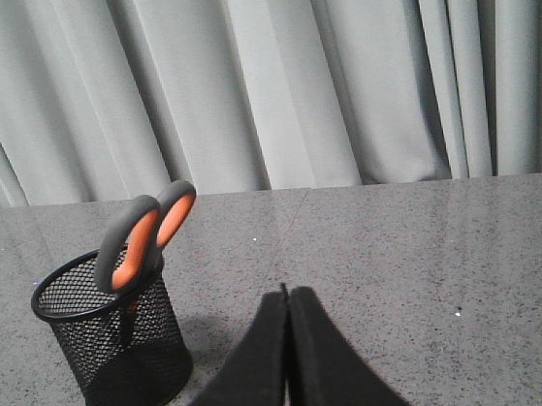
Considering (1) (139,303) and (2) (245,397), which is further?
(1) (139,303)

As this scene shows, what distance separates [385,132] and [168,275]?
1.112ft

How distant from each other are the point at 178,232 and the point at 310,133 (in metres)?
0.213

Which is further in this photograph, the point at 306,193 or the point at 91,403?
the point at 306,193

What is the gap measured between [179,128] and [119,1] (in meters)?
0.183

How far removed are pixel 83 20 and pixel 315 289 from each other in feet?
1.535

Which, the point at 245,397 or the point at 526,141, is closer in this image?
the point at 245,397

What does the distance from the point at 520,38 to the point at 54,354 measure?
57.7 cm

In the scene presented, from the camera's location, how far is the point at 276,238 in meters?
0.538

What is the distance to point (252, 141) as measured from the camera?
688 mm

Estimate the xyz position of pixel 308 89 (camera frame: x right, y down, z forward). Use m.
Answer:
(0.048, -0.144, 0.598)

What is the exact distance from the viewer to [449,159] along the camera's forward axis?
2.002 ft

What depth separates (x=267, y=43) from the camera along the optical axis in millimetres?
585

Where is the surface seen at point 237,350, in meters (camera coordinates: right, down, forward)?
(-0.006, 0.026, 0.085)

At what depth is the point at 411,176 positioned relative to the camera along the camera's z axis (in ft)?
2.128

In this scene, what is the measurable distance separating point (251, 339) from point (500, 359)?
0.292 meters

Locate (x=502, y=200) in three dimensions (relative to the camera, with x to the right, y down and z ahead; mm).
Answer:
(251, -3, 508)

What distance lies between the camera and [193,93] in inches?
25.60

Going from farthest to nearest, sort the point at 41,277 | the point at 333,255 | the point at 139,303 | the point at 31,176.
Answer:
the point at 31,176, the point at 41,277, the point at 333,255, the point at 139,303

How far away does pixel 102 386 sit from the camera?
0.330m

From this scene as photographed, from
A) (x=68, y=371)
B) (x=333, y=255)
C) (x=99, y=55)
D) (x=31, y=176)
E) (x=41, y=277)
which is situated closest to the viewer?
(x=68, y=371)

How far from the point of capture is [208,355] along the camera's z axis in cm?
38.7

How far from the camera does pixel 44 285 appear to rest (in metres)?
0.345
